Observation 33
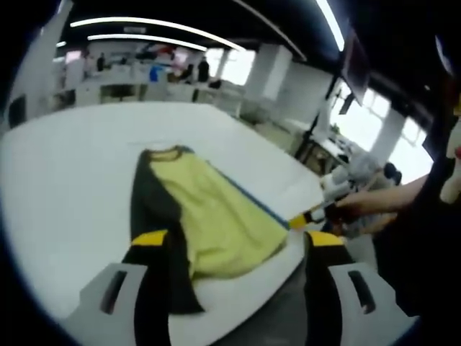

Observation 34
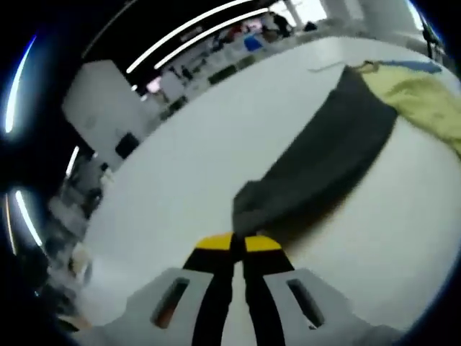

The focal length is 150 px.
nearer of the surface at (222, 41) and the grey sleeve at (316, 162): the grey sleeve at (316, 162)
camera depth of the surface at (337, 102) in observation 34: 0.7 feet
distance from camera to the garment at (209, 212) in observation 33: 1.1 feet
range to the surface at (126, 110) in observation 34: 6.6 feet
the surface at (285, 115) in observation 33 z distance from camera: 15.6 feet
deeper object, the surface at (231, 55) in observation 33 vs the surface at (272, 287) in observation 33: the surface at (231, 55) in observation 33
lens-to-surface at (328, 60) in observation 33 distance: 10.0 feet
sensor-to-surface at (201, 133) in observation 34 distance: 1.4 feet
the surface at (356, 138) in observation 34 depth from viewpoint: 0.5 feet
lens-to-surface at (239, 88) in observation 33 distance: 10.3 feet
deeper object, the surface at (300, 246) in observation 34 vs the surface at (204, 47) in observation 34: the surface at (204, 47) in observation 34
